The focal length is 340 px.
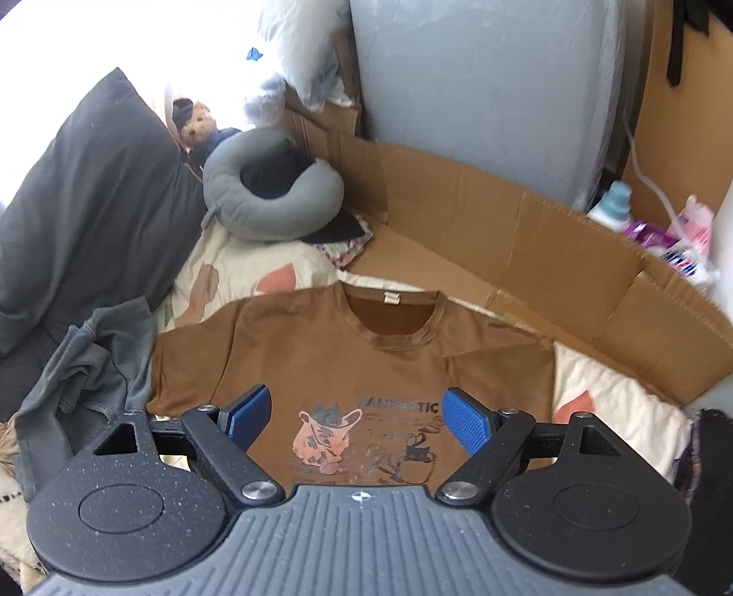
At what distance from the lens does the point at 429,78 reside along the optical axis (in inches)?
18.31

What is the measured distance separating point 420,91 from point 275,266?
41.7 cm

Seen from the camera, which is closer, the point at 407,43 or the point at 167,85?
the point at 407,43

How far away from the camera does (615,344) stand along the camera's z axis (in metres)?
0.471

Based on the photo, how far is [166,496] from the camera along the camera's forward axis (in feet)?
0.161

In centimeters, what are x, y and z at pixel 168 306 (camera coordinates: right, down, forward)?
(-43.0, -0.7, 66.8)

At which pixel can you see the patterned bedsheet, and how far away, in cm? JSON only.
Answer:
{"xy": [609, 404], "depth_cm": 43.4}

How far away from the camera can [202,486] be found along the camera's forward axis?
0.178ft

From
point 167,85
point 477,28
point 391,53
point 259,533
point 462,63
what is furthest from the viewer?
point 167,85

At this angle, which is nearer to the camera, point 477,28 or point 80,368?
point 477,28

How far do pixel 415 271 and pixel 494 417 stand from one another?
0.612 m

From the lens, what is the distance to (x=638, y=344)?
42.3 centimetres

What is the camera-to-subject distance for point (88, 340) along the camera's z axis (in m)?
0.462

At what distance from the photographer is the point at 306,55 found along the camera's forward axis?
49.2 centimetres

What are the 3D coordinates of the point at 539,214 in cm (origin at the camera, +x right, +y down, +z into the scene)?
(27.5, -14.8, 46.6)

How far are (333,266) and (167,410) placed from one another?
0.420 metres

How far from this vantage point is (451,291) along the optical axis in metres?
0.647

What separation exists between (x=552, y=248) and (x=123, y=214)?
78.6 cm
